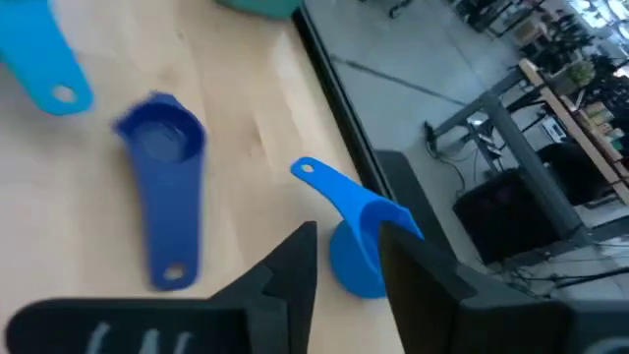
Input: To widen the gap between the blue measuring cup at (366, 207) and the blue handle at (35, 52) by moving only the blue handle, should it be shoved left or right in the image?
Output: left
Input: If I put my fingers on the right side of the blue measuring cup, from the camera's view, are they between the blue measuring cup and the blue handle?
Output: no
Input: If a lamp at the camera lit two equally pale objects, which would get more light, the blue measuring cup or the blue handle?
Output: the blue handle
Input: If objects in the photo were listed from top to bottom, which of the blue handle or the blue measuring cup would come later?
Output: the blue measuring cup
